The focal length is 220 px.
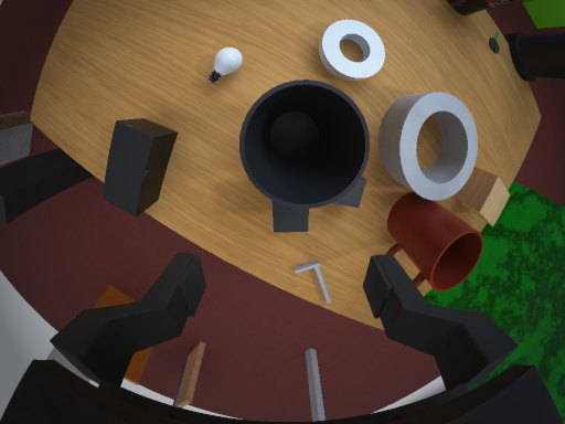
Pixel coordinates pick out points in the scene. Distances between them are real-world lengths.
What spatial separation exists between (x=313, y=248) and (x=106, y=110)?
31.9cm

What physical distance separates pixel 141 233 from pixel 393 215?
140.2 cm

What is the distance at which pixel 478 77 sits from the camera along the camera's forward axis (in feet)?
0.575

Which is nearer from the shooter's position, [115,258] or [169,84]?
[169,84]

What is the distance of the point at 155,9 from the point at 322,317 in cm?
176.2

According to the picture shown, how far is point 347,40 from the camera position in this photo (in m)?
0.174

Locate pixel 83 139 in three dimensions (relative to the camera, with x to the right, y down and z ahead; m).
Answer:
(-0.271, -0.098, 0.201)

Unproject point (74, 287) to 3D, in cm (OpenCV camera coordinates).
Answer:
(-214.1, 77.8, 144.8)

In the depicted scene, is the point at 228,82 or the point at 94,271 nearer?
the point at 228,82

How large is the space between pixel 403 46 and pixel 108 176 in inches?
13.62

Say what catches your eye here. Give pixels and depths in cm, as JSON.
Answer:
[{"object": "hex key", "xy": [318, 275], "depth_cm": 27.9}, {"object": "bulb", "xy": [225, 63], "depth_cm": 16.3}, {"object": "cup", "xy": [305, 144], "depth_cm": 21.6}, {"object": "block", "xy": [289, 219], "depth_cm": 19.8}, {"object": "mug", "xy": [430, 239], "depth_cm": 17.4}, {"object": "box", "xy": [137, 163], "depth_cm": 17.0}]

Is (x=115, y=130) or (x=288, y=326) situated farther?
(x=288, y=326)

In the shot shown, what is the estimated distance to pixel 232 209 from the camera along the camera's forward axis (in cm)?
24.8

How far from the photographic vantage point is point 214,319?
1.506 m

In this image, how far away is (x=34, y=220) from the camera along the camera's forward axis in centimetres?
113.6

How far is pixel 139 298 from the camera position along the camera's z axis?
143.7cm

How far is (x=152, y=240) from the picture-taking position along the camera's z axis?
3.978ft

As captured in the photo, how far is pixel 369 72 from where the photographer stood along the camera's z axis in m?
0.172
